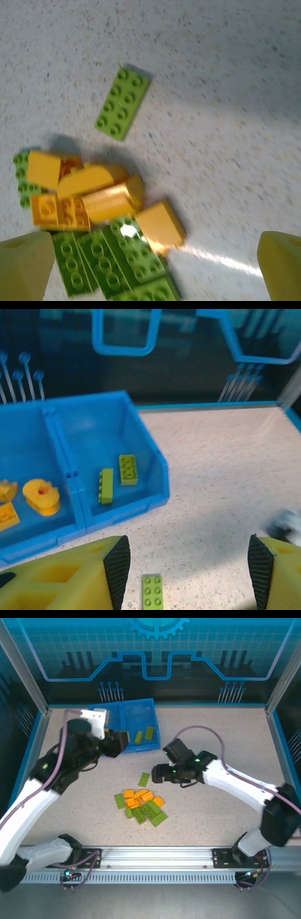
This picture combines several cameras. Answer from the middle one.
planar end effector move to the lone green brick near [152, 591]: left: 6 cm; down: 30 cm
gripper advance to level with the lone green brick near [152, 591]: 18 cm
